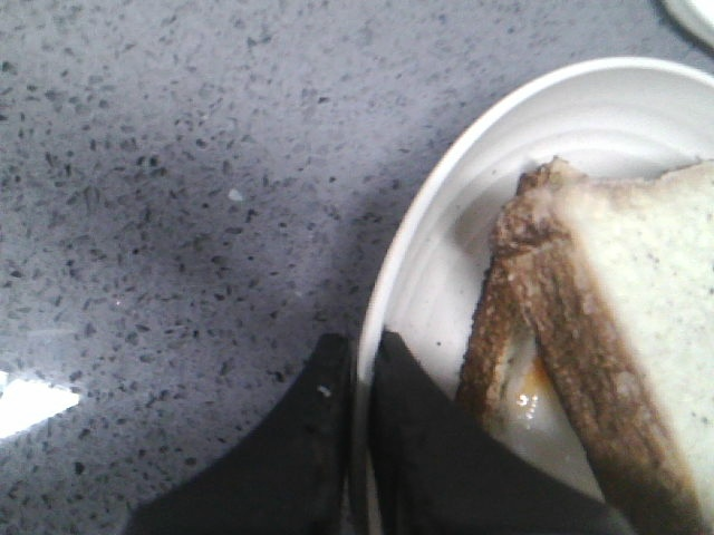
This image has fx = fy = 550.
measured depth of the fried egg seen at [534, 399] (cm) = 12.7
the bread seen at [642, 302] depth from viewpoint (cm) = 11.2
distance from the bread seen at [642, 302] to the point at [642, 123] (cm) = 7.0
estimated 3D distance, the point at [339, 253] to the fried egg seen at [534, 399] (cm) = 5.8
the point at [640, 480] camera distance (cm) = 10.5
